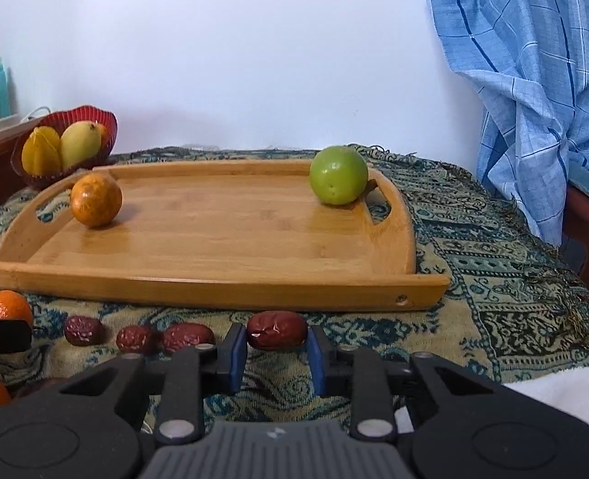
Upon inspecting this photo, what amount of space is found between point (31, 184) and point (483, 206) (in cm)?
69.6

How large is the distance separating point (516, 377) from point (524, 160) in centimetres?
40.6

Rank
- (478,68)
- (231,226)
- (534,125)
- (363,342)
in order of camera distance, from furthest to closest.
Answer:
(478,68) > (534,125) > (231,226) > (363,342)

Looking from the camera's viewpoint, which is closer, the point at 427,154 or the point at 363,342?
the point at 363,342

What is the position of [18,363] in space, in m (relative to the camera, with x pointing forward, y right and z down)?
(0.156, -0.179, 0.080)

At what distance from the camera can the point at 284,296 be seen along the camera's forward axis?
0.202 meters

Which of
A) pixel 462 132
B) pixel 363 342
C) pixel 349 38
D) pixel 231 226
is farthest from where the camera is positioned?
pixel 462 132

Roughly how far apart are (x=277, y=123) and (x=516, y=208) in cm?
48.8

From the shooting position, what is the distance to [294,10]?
1.892 feet

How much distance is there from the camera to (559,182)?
41.3cm

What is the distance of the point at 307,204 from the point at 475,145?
1.847 feet

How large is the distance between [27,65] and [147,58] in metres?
0.380

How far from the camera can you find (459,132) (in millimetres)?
676

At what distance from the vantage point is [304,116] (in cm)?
68.0

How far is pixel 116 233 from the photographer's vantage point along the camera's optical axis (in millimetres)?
282

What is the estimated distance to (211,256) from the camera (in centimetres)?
25.5

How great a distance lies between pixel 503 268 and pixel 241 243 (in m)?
0.234

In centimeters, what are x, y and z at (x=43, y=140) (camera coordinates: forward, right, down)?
(40.7, -38.7, -15.9)

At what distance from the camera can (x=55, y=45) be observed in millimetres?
581

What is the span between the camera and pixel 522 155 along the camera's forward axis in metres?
0.431

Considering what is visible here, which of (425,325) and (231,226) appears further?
(231,226)

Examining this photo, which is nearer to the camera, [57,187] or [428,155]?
[57,187]

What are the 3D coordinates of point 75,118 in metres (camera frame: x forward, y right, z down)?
(0.566, -0.449, -0.256)
